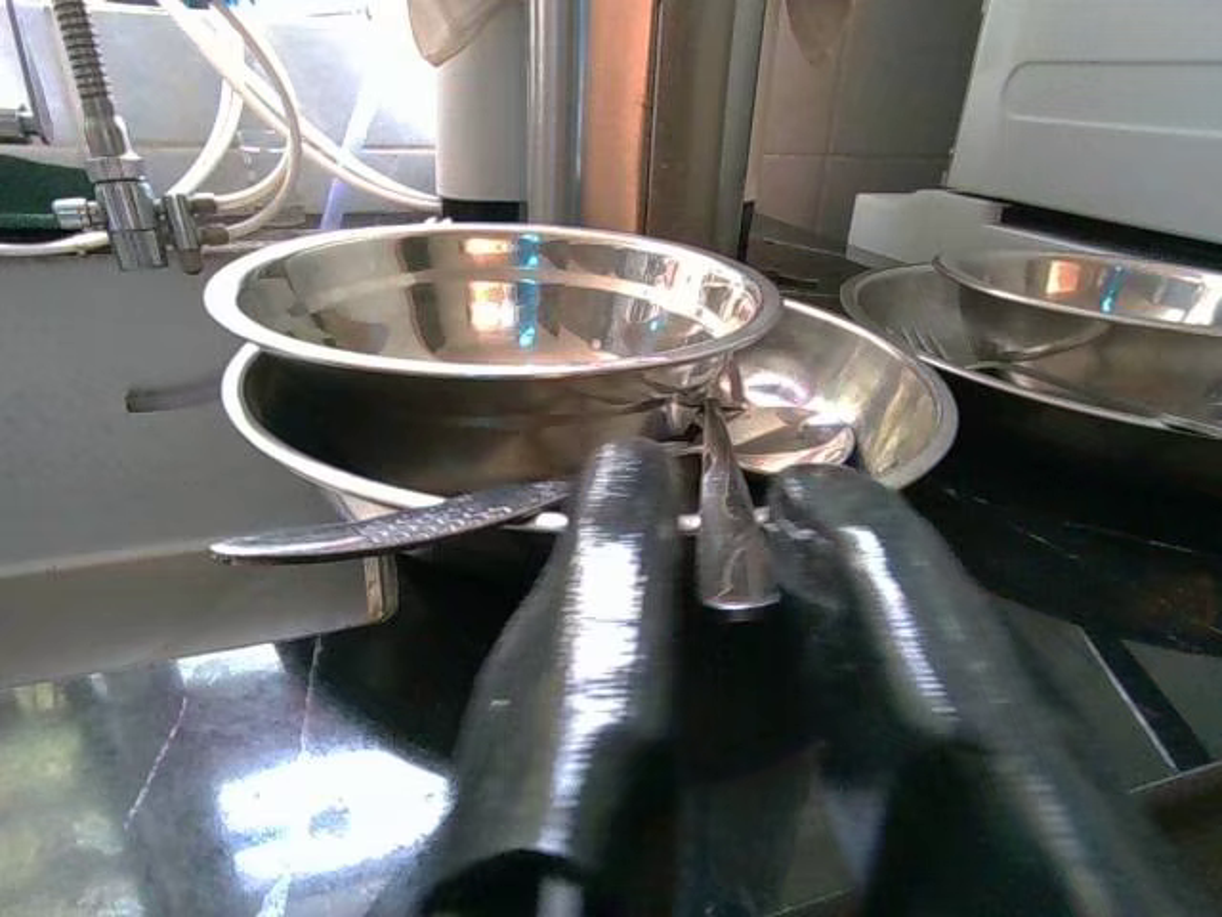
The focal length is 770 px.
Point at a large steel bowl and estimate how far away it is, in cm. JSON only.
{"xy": [510, 348], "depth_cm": 23.9}
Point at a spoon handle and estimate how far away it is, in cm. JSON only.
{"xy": [478, 511], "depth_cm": 12.9}
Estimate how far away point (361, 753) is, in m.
0.121
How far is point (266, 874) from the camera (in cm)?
10.1
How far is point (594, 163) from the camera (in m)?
0.355
